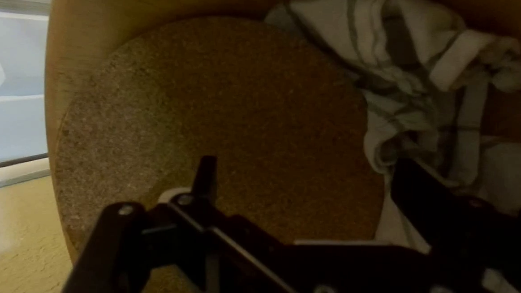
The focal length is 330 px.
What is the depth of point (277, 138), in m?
0.187
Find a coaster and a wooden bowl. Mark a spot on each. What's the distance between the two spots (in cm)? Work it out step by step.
Coaster: pixel (204, 105), depth ≈ 17.9 cm
Wooden bowl: pixel (87, 37), depth ≈ 16.8 cm
Gap in the image plane ≈ 6.7 cm
Depth gap = 17.9 - 16.8 = 1.1 cm
Total distance = √(gap in the image plane² + depth gap²) = √(6.7² + 1.1²) = 6.8 cm
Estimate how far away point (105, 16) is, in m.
0.164
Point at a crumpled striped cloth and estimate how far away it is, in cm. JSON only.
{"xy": [418, 73], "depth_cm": 15.5}
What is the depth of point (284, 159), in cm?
18.9
